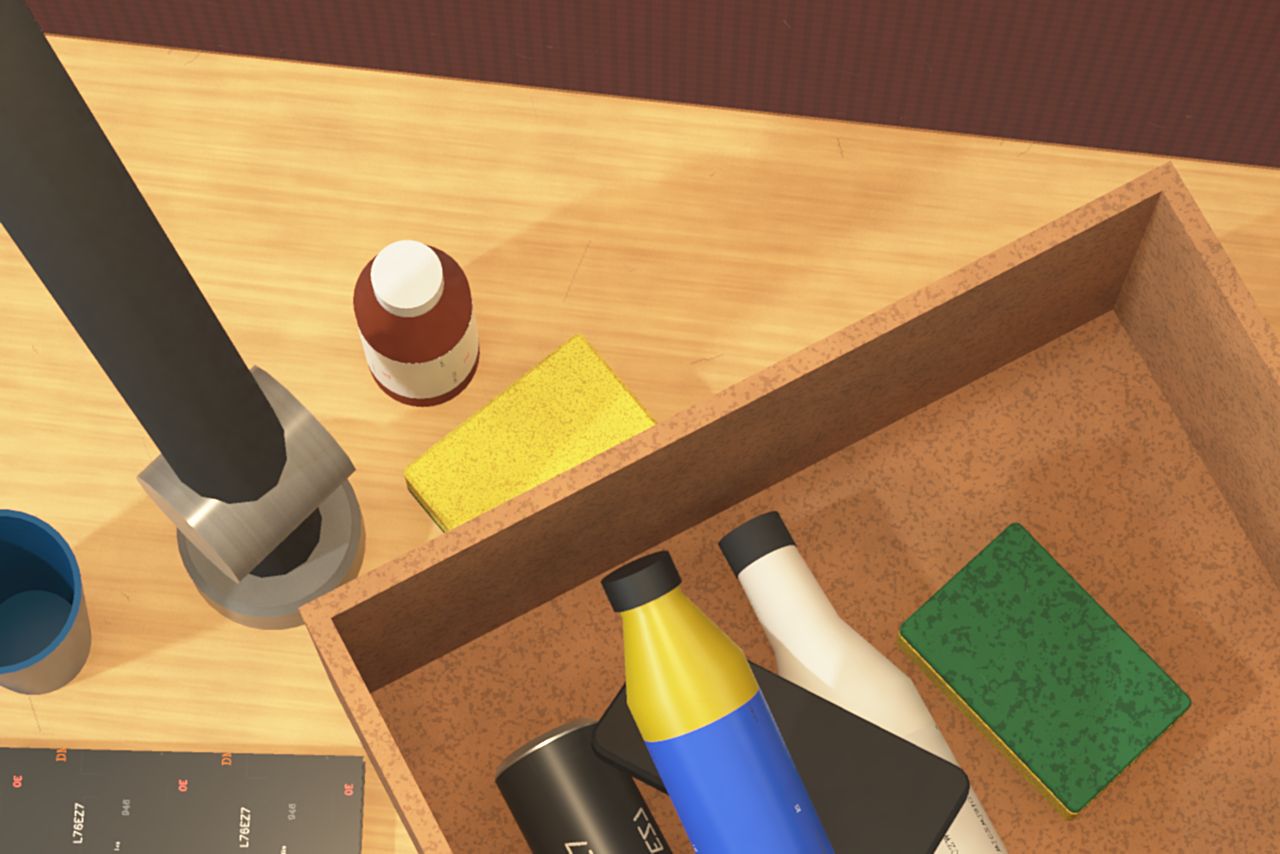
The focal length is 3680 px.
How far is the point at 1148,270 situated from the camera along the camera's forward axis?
1.582 metres

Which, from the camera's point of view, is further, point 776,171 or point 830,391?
point 776,171

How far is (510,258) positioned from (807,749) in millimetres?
283

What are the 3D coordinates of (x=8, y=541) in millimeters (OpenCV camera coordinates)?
(-270, 49, 1574)

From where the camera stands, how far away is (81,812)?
1.597m

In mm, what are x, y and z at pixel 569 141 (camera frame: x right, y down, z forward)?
(-32, -131, 1693)

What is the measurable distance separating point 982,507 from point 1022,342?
0.076 metres

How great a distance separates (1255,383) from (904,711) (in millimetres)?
204

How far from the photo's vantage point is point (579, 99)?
1.698 m

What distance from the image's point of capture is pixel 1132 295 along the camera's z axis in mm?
1625

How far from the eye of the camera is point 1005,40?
2050 mm

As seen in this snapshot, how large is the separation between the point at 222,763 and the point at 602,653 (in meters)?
0.173

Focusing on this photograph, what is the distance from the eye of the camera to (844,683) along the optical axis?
1.565m

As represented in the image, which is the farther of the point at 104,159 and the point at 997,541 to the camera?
the point at 997,541

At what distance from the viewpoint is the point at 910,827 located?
4.991 feet

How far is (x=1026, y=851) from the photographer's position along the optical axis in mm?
1604

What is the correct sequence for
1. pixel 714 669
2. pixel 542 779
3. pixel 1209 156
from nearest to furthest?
1. pixel 714 669
2. pixel 542 779
3. pixel 1209 156
